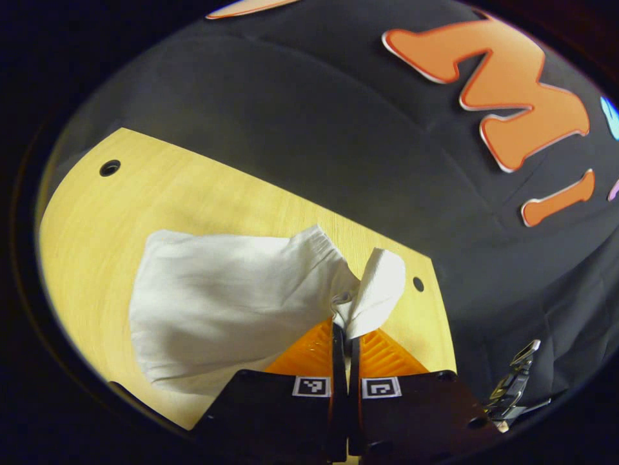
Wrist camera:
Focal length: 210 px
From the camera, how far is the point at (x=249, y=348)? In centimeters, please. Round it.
19 cm
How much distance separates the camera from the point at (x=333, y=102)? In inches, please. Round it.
10 in
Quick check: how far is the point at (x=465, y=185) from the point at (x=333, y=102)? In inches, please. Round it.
13 in
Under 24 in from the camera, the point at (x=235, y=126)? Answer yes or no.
yes
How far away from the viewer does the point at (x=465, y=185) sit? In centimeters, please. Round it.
33 cm
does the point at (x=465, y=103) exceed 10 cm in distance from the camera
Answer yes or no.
yes
